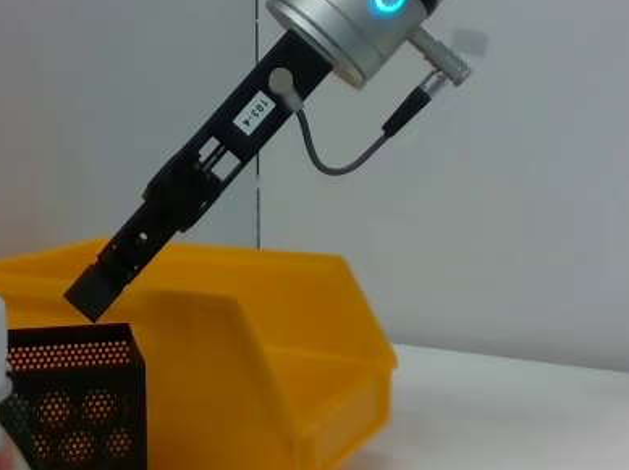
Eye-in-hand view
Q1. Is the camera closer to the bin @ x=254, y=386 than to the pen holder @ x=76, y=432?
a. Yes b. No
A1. b

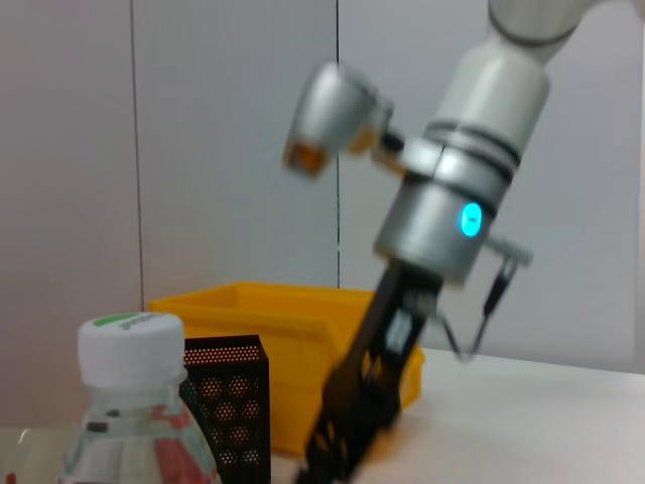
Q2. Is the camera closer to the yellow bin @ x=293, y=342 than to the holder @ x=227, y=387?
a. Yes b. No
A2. b

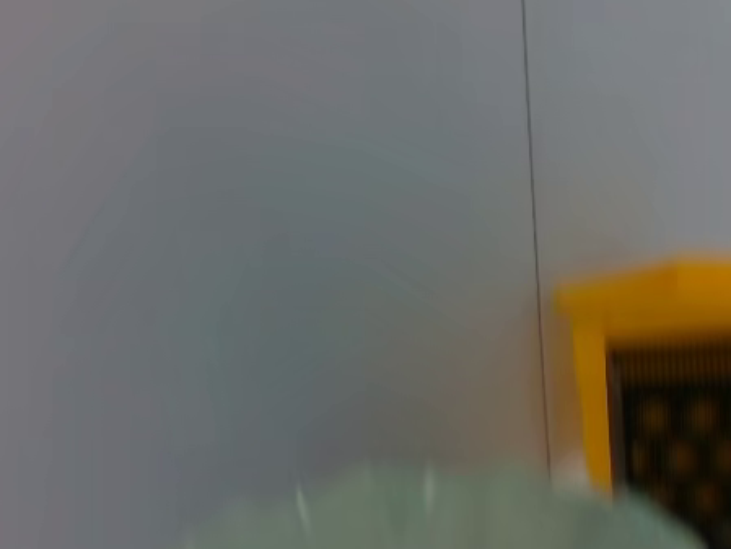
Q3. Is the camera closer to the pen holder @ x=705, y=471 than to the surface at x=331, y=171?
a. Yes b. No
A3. a

